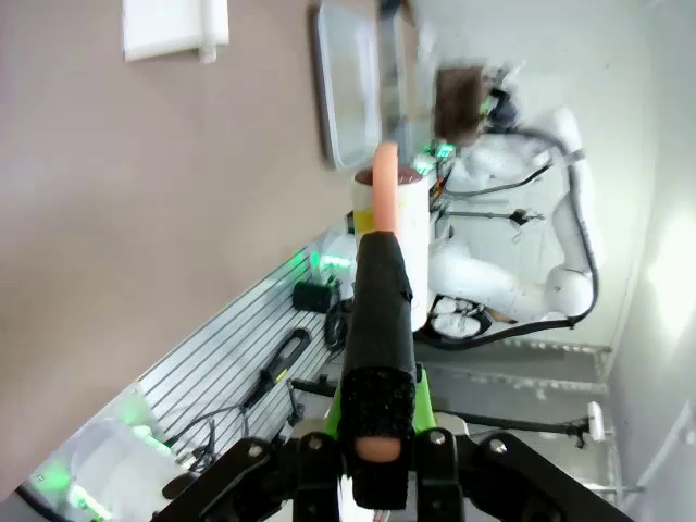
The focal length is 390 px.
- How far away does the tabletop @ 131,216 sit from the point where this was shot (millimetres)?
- Close to 361 millimetres.
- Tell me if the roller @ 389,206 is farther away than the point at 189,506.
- Yes.
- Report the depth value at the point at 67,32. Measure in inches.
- Somewhere near 9.7 inches.
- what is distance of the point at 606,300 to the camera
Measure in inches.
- Approximately 134.9 inches.
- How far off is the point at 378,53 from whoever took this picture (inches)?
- Approximately 36.5 inches.
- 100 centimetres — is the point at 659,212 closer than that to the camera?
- No.
